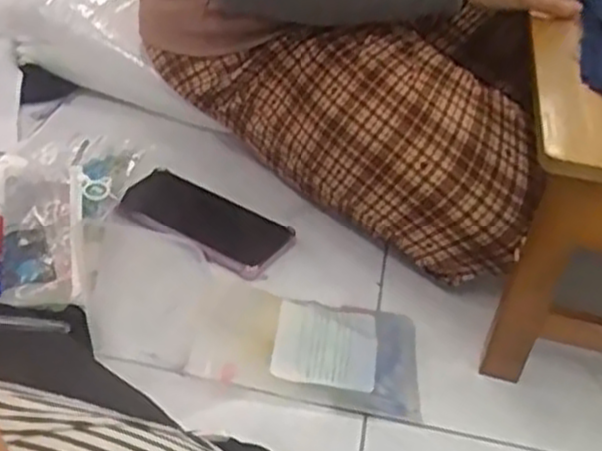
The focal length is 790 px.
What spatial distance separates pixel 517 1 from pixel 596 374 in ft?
1.122

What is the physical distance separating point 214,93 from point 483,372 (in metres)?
0.381

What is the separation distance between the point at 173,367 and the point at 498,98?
0.370 metres

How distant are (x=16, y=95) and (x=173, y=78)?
0.191 metres

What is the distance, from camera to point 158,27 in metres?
0.803

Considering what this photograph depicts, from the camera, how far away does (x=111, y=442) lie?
0.379 metres

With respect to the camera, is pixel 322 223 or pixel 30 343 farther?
pixel 322 223

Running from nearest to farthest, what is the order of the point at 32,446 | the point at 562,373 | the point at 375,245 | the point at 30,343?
the point at 32,446, the point at 30,343, the point at 562,373, the point at 375,245

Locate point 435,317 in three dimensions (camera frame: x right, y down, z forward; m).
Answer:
(0.122, 0.084, 0.715)

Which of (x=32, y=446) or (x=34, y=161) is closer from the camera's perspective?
(x=32, y=446)

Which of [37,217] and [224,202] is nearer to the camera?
[37,217]

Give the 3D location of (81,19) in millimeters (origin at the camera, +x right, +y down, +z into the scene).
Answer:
(-246, -231, 881)

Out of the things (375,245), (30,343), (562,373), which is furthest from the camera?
(375,245)

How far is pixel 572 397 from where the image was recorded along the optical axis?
2.070ft

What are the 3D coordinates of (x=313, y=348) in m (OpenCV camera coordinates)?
(0.010, 0.097, 0.622)

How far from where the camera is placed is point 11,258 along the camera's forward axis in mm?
630

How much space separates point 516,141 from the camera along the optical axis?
26.21 inches

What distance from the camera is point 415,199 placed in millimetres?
671

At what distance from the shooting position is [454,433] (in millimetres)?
598

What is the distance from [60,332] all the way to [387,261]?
1.038 ft

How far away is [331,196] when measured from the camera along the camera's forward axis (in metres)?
0.743

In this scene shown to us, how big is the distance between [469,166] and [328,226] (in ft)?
0.583

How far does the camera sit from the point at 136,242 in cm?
69.0
